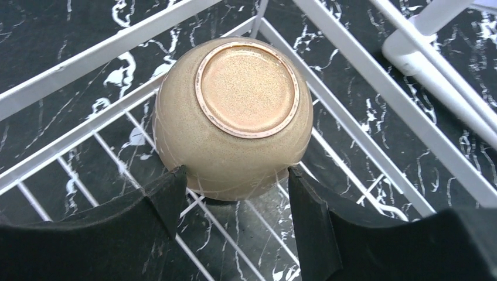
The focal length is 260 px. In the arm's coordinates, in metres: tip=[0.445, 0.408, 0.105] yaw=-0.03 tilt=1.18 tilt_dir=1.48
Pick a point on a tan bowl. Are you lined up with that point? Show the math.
Tan bowl: at (235, 111)
Going straight down, the gripper lands at: (235, 173)
Error right in the picture ~ -0.003 m
Error up in the picture ~ 0.029 m
Picture right, in the arm's axes = (cos(yaw), sin(yaw)) = (cos(-0.03), sin(-0.03)) = (1.000, -0.030)
Picture up, in the arm's axes = (-sin(yaw), cos(yaw)) = (0.030, 1.000)
Move = error right * picture right + error up * picture up = -0.003 * (1.000, -0.030) + 0.029 * (0.030, 1.000) = (-0.002, 0.029) m
Goal = tip + move = (0.445, 0.408) + (-0.002, 0.029) = (0.443, 0.437) m
Length of the move = sqrt((-0.002)**2 + 0.029**2) = 0.029 m
Lined up (within 0.02 m)? 0.029 >= 0.02, so no
